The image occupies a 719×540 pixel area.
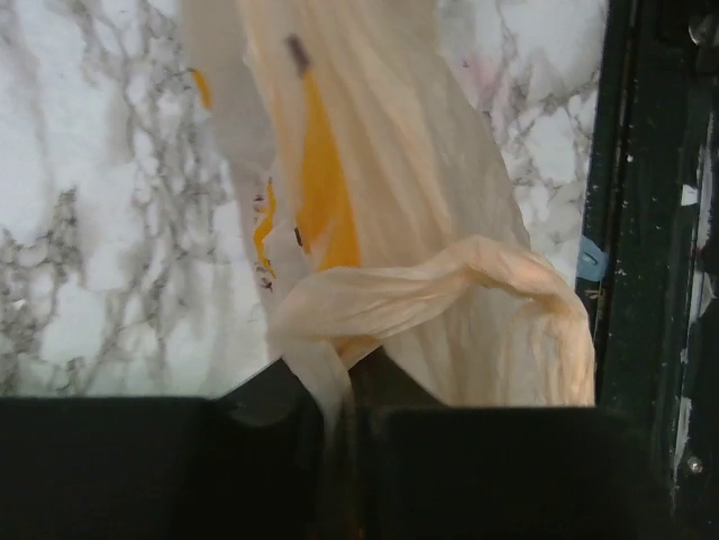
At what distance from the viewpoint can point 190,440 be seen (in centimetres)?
3.9

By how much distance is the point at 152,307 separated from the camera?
31.4 cm

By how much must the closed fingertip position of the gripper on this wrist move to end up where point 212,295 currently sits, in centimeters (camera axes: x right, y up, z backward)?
(-10.1, 0.4, -16.7)

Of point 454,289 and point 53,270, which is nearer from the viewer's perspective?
point 454,289

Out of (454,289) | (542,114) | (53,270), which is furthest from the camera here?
(542,114)

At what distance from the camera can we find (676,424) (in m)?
0.329

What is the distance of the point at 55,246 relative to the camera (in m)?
0.312

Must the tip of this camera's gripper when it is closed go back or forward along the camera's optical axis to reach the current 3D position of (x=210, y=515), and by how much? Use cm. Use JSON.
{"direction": "back", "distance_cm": 10.4}

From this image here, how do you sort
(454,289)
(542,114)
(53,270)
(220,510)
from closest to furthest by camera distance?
(220,510), (454,289), (53,270), (542,114)

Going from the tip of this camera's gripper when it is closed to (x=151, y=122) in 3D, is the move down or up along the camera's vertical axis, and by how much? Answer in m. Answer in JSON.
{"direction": "up", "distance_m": 0.131}

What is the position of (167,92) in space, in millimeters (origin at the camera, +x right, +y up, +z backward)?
(-143, 134, -321)

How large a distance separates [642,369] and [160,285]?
364 millimetres

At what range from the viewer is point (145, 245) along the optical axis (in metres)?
0.315

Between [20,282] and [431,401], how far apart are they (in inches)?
13.53

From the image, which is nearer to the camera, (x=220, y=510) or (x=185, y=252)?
(x=220, y=510)

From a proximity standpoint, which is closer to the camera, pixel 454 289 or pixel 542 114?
pixel 454 289

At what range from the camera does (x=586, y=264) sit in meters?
0.336

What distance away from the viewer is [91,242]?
313 mm

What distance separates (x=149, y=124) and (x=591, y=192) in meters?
0.336

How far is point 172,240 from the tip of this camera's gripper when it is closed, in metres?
0.217

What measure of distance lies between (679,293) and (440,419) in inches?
15.20

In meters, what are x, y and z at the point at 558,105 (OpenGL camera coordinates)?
(0.152, 0.132, -0.338)

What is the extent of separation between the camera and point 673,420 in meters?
0.329

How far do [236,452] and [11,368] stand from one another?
0.354 meters

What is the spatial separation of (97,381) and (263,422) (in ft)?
1.002

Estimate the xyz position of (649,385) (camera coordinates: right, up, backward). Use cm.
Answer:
(21.9, -8.3, -33.1)

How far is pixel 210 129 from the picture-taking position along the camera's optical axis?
12.69 inches
